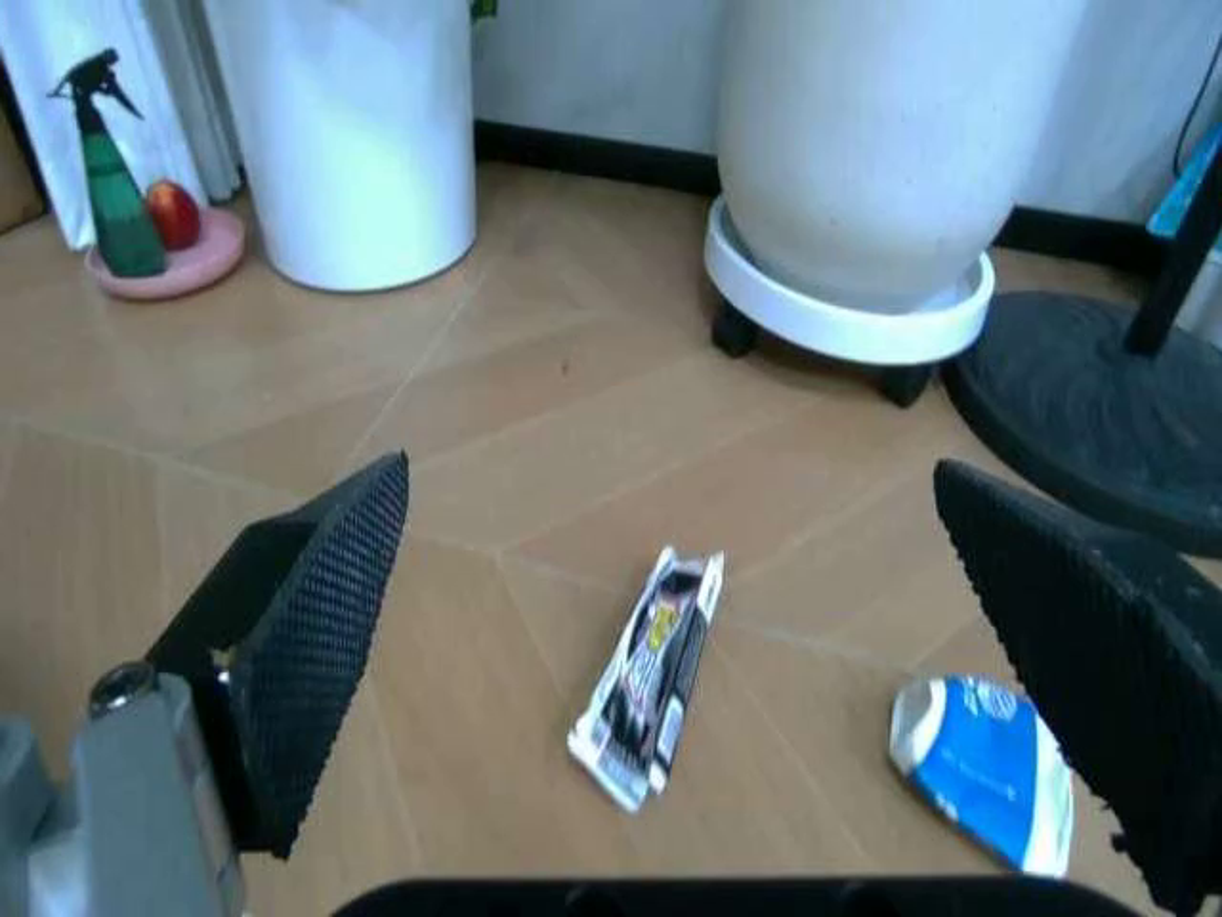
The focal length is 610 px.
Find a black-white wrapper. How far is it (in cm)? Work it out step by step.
Position in the image: (652, 671)
Edge pixels: (608, 663), (694, 687)
Apparent size = √((694 - 608)² + (687 - 663)²) = 89 px
True size ≈ 7.4 cm
Depth = focal length · true size / apparent size = 610 · 7.4 / 89 = 50.7 cm
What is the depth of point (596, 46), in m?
1.18
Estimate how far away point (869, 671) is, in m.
0.55
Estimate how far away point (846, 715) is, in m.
0.52
